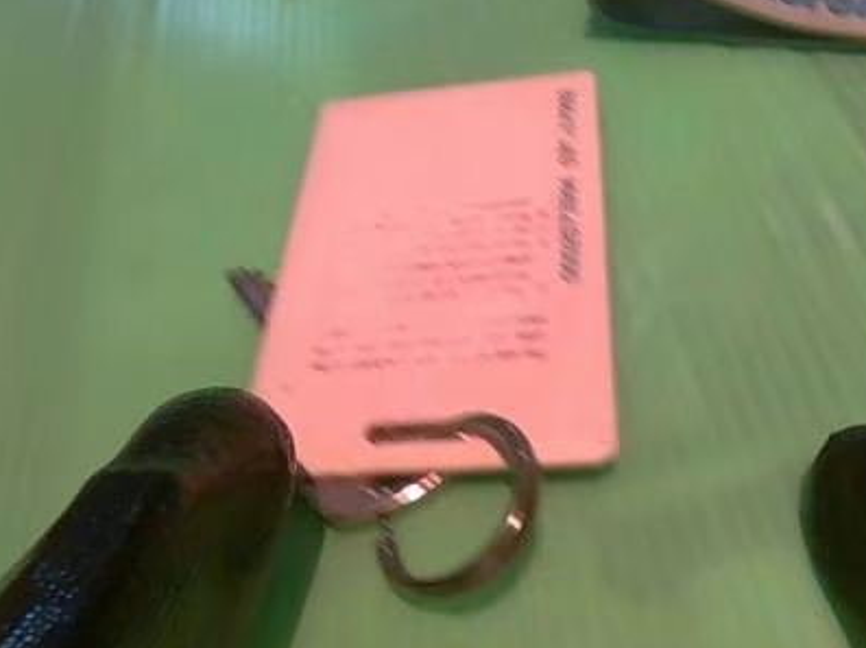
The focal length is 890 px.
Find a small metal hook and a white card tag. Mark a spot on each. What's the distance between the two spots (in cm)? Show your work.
Small metal hook: at (496, 430), depth ≈ 11.8 cm
White card tag: at (443, 293), depth ≈ 13.5 cm
Difference in the image plane ≈ 2.1 cm
Depth difference = 13.5 - 11.8 = 1.7 cm
Total distance = √(difference in the image plane² + depth difference²) = √(2.1² + 1.7²) = 2.7 cm
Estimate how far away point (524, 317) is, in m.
0.130
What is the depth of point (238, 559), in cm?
8.8
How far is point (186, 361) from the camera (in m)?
0.149
